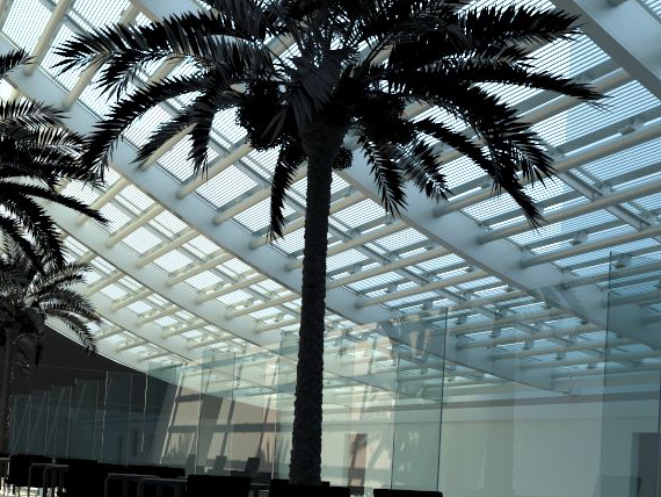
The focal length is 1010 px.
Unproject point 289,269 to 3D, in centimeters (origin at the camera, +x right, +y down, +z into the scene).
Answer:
(-91, 49, 2260)

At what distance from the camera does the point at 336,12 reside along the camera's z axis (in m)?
9.62

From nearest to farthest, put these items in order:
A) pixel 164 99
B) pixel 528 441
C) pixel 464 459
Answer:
pixel 528 441 → pixel 464 459 → pixel 164 99

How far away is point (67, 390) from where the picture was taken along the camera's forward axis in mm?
24815

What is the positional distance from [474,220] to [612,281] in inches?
420

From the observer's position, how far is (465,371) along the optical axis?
944 centimetres

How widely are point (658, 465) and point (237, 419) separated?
828cm

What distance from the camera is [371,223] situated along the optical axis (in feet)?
64.5

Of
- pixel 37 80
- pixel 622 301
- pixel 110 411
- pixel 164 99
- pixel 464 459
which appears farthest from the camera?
pixel 37 80

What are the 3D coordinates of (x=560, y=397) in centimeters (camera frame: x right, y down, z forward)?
(186, 120, 817)

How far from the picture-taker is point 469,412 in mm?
9275

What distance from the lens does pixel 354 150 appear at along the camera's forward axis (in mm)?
16630

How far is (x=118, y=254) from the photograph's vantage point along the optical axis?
27.3m

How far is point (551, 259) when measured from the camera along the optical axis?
17.3 metres

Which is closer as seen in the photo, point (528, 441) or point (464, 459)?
point (528, 441)

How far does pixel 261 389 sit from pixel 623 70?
601 centimetres

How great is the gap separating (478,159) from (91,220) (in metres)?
18.2

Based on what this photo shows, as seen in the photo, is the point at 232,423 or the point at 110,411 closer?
the point at 232,423

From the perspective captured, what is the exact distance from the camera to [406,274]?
20.6 meters

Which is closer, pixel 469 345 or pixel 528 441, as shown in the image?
pixel 528 441

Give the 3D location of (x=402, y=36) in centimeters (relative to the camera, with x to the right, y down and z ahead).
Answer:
(64, -187, 962)

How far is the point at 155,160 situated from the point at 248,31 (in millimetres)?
11267

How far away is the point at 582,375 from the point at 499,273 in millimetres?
9839
